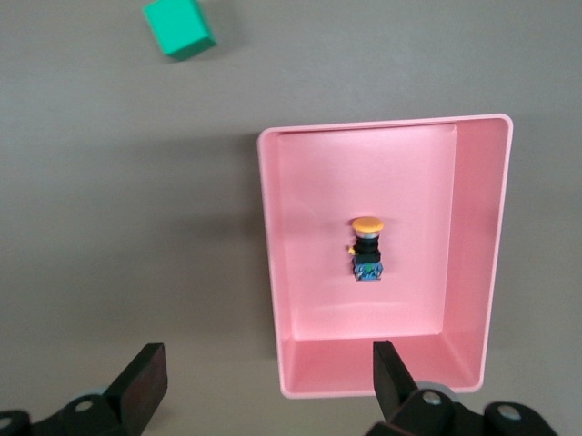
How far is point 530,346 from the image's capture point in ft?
1.693

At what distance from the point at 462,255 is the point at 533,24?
0.275 metres

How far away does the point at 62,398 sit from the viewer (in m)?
0.568

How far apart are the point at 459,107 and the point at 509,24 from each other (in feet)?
0.324

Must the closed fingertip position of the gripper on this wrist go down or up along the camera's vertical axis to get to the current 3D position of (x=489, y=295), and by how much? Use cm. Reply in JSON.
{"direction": "down", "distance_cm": 2.5}

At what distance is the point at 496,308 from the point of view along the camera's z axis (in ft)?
1.641

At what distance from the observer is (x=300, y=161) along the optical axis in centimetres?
44.3

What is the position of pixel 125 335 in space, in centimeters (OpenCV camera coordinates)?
(-25.3, 17.6, 52.9)

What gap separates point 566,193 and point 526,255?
9.2cm

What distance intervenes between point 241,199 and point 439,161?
0.840 ft

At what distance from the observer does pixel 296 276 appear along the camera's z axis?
492mm

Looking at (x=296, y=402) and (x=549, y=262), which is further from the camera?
(x=296, y=402)

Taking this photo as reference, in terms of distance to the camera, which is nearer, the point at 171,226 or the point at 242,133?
the point at 242,133

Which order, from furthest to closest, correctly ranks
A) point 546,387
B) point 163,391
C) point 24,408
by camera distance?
1. point 24,408
2. point 546,387
3. point 163,391

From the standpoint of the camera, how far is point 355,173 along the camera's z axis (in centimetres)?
44.6

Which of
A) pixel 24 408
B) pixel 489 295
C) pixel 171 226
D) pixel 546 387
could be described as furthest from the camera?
pixel 24 408

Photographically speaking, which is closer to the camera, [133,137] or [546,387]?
[133,137]

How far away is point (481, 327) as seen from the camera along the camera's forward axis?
0.407 meters

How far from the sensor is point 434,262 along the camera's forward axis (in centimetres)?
48.0

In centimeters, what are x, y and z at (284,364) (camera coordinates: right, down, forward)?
(-1.1, 17.9, 43.1)

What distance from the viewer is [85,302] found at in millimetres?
513

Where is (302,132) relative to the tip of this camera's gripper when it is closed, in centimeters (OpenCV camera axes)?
(2.2, -16.7, 26.7)

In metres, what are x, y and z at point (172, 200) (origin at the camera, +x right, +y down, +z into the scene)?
(-0.159, -0.025, 0.463)

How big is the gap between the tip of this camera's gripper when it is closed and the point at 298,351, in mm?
359

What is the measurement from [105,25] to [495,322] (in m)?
0.640

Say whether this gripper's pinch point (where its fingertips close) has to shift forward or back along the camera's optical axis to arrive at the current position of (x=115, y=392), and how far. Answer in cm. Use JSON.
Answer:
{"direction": "back", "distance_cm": 5.0}

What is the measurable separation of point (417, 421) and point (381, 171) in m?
0.377
